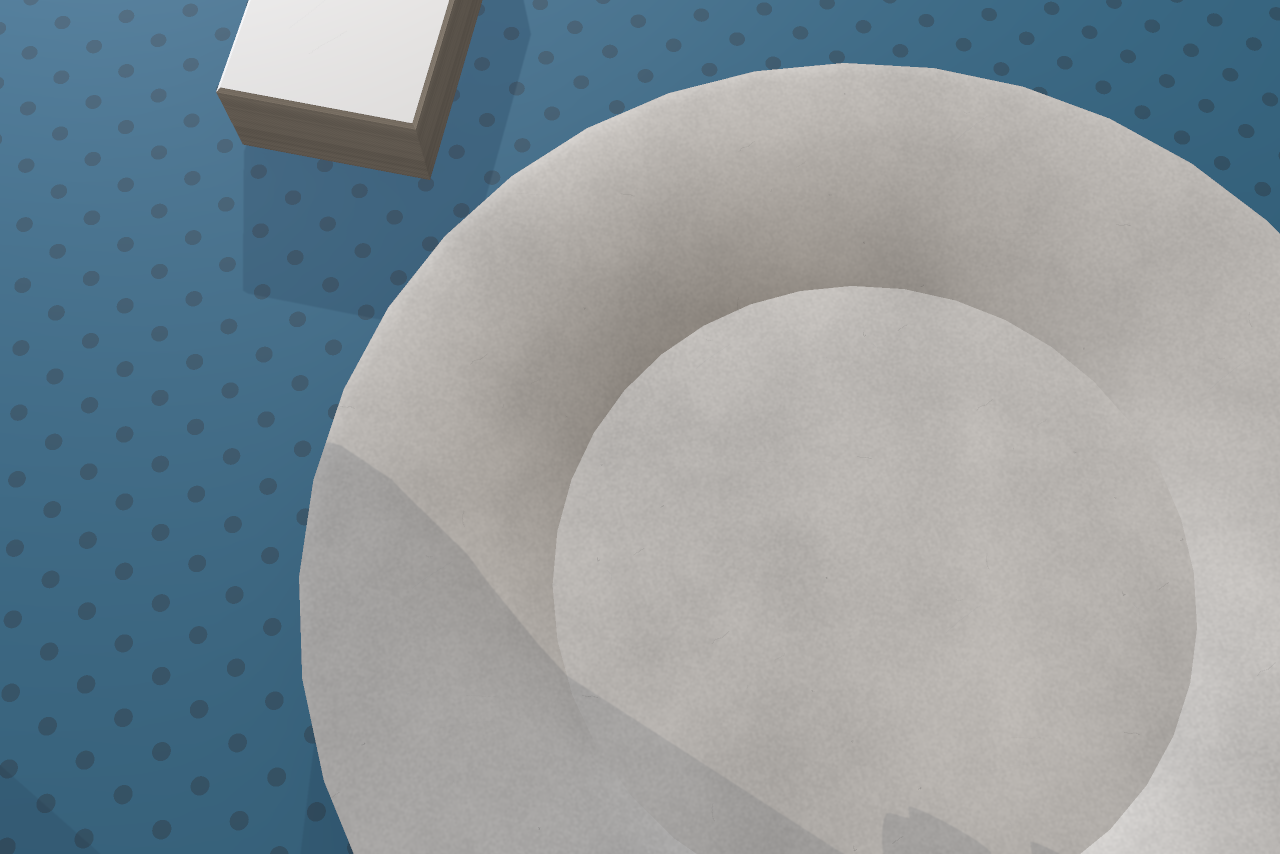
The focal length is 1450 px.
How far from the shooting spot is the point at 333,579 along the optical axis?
0.864ft

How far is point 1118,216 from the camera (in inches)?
11.39

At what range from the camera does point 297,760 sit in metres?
0.267

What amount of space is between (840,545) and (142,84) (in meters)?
0.179

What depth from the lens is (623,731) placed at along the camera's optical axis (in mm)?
264

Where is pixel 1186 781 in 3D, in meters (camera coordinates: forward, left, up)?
(0.259, -0.098, -0.063)

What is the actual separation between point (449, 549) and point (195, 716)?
5.7 cm

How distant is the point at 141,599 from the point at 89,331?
5.8 cm

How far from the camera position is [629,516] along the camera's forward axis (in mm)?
278

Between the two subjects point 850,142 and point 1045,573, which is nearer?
point 1045,573

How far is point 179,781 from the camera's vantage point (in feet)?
0.871

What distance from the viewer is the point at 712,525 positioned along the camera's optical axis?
0.909ft

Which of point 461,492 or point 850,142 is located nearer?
point 461,492

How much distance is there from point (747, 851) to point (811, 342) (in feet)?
0.324

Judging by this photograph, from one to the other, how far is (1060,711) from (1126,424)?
59mm

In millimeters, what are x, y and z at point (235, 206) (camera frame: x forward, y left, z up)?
(304, 85, 46)

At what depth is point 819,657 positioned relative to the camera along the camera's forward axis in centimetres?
26.9

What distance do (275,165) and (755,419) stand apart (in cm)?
11.6

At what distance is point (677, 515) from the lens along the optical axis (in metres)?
0.278

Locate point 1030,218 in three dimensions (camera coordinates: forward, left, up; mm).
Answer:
(291, -78, 42)

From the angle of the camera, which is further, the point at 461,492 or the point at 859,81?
the point at 859,81
